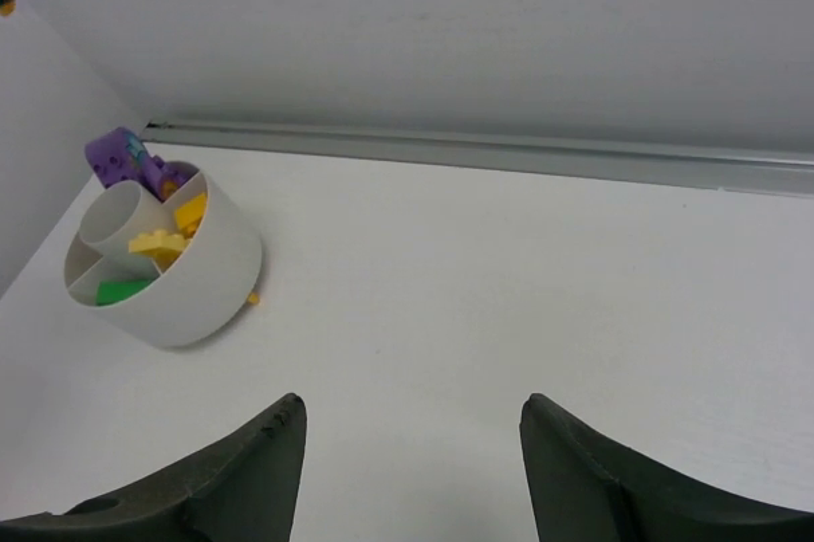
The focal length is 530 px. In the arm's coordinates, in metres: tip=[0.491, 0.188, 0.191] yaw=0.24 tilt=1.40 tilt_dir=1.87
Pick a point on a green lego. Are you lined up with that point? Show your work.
Green lego: at (110, 291)
Where the gripper would land if it went straight down: (528, 531)
Gap right in the image ≈ -0.296 m
Gap up in the image ≈ 0.187 m
Image right, in the arm's axes = (cos(yaw), sin(yaw)) = (cos(0.24), sin(0.24)) = (0.971, 0.238)
Image up, in the arm's axes = (-sin(yaw), cos(yaw)) = (-0.238, 0.971)
Move = gap right * image right + gap up * image up = -0.296 * (0.971, 0.238) + 0.187 * (-0.238, 0.971) = (-0.332, 0.111) m
Goal = tip + move = (0.491, 0.188) + (-0.332, 0.111) = (0.159, 0.299) m
Distance to move = sqrt((-0.332)^2 + 0.111^2) = 0.350 m
Lined up (within 0.02 m)? 0.350 >= 0.02, so no
